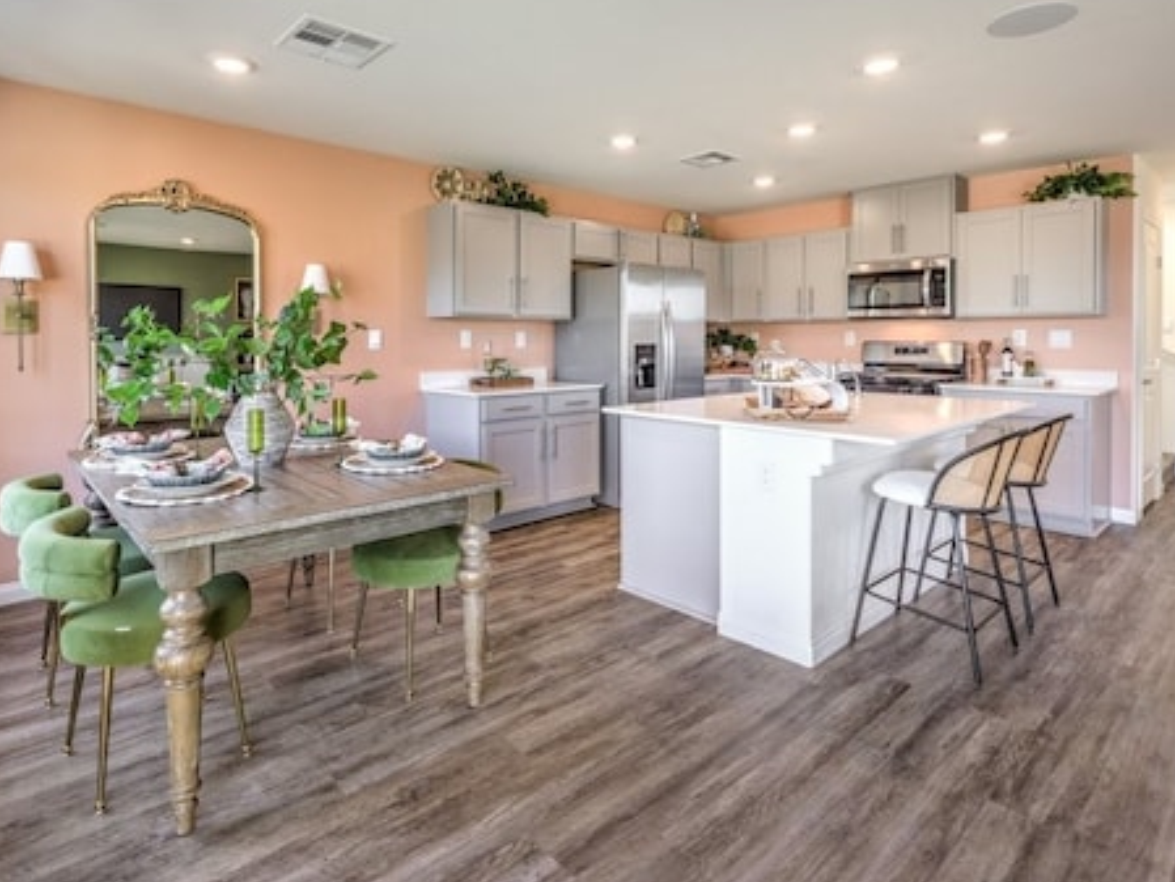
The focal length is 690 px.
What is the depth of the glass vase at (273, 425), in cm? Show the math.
Edge pixels: (263, 391), (263, 468)
Actual size ≈ 26.9 cm
Apparent size = 468 - 391 = 77 px
Depth = focal length * actual size / apparent size = 690 * 26.9 / 77 = 241.1 cm
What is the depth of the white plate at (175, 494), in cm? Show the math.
Edge pixels: (115, 500), (252, 483)
Actual size ≈ 39.3 cm
Apparent size = sqrt((252 - 115)^2 + (500 - 483)^2) = 138 px
Depth = focal length * actual size / apparent size = 690 * 39.3 / 138 = 196.5 cm
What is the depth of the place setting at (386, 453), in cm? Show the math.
Edge pixels: (340, 467), (441, 455)
Actual size ≈ 35.2 cm
Apparent size = sqrt((441 - 340)^2 + (467 - 455)^2) = 102 px
Depth = focal length * actual size / apparent size = 690 * 35.2 / 102 = 238.1 cm
